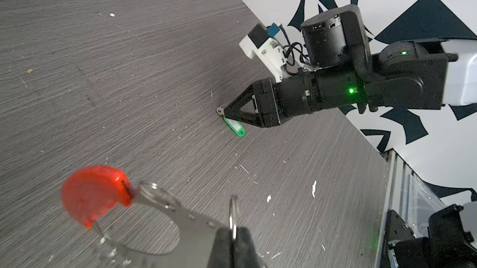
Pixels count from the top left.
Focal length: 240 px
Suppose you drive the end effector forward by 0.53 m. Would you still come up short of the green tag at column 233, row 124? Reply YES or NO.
NO
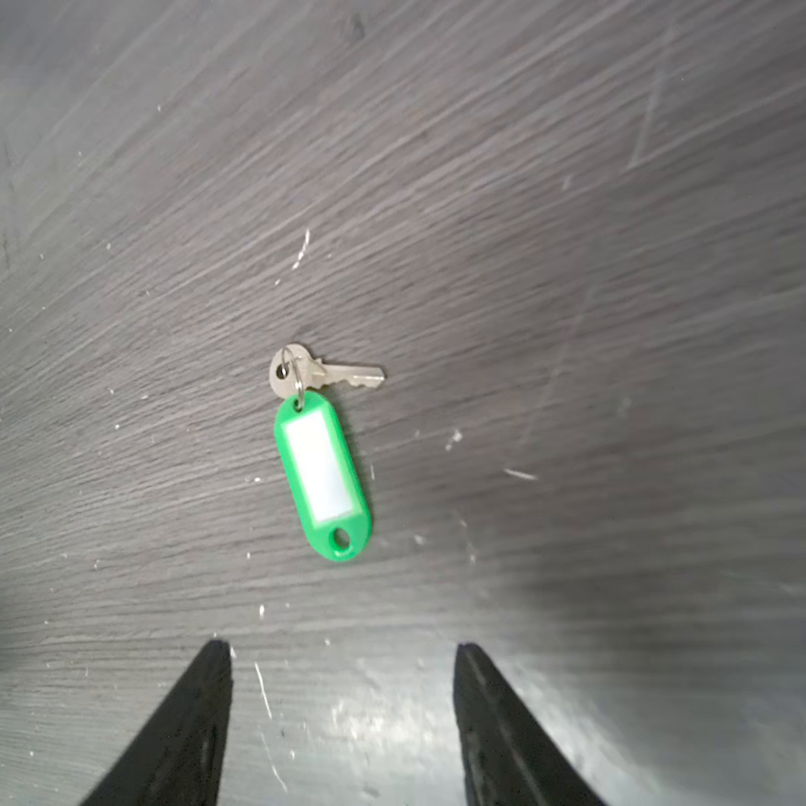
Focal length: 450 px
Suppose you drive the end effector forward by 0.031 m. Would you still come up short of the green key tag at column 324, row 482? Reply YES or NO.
YES
